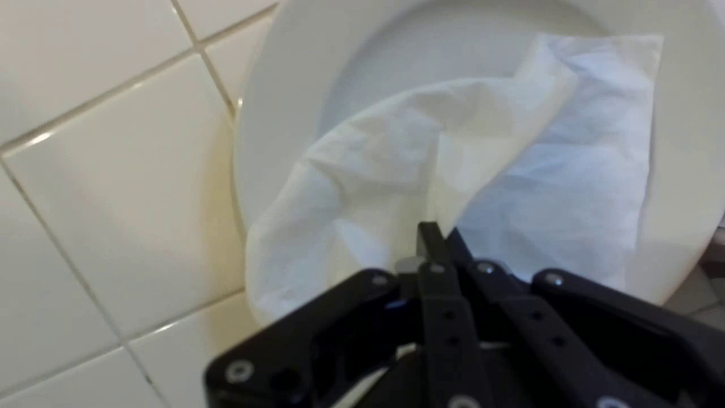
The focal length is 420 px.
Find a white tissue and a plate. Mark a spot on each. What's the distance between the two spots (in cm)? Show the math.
White tissue: pixel (396, 171), depth ≈ 17.2 cm
Plate: pixel (351, 50), depth ≈ 17.4 cm
Difference in the image plane ≈ 5.5 cm
Depth difference = 17.4 - 17.2 = 0.2 cm
Distance = √(difference in the image plane² + depth difference²) = √(5.5² + 0.2²) = 5.5 cm
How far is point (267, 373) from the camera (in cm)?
8.6
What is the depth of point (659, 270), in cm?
19.0
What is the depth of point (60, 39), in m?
0.185
